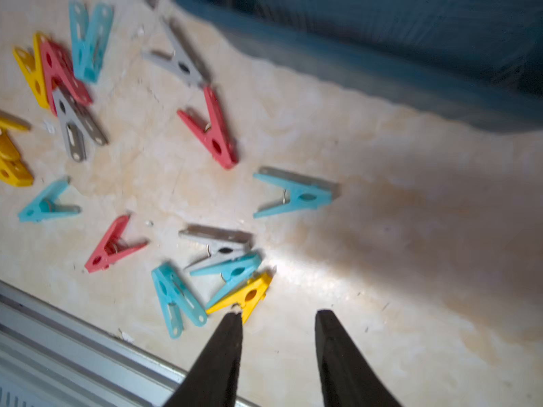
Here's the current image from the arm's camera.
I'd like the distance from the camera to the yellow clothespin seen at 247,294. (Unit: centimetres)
I'd estimate 17.0 cm.
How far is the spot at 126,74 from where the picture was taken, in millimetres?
About 186 mm.
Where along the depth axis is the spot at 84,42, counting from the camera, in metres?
The spot at 84,42 sits about 0.180 m away.
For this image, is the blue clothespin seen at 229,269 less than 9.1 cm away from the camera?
No
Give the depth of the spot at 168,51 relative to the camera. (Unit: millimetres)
176 mm.
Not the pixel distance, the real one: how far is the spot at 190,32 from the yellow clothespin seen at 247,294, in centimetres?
Estimated: 18.8 cm.
